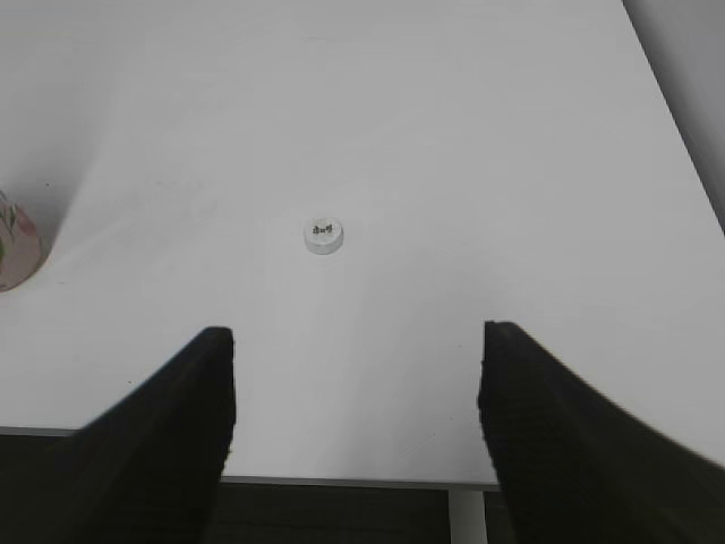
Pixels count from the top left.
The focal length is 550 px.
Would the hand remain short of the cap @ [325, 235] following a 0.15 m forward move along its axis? yes
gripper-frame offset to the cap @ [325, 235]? left 2.1 cm, then down 8.8 cm, then forward 28.7 cm
